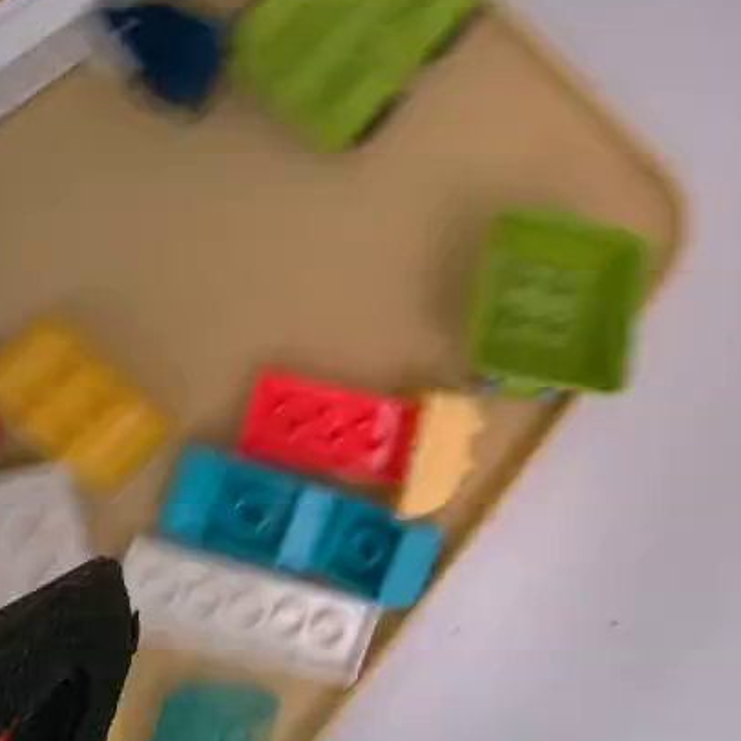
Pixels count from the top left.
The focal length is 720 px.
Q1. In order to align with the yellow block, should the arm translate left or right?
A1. left

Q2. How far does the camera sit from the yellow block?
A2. around 24.9 centimeters

